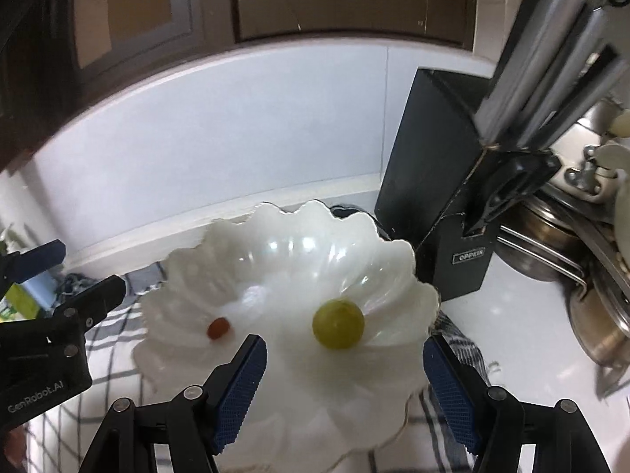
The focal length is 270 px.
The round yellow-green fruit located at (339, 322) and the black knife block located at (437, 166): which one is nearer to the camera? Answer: the black knife block
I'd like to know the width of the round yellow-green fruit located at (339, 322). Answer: 5 cm
